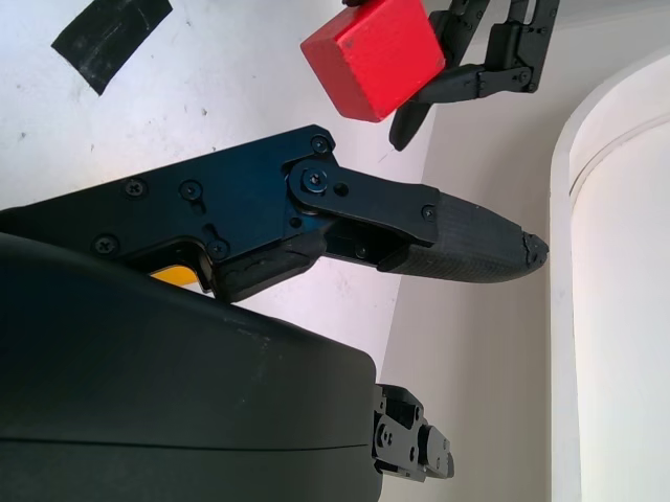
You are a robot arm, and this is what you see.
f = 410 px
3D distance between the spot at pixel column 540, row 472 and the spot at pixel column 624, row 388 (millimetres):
173
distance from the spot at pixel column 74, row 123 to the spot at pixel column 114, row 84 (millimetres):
33
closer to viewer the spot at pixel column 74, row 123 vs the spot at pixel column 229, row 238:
spot at pixel column 229, row 238
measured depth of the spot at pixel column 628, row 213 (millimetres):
688
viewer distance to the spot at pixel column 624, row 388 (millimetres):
581
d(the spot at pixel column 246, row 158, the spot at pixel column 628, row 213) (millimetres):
787
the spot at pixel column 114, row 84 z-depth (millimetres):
225
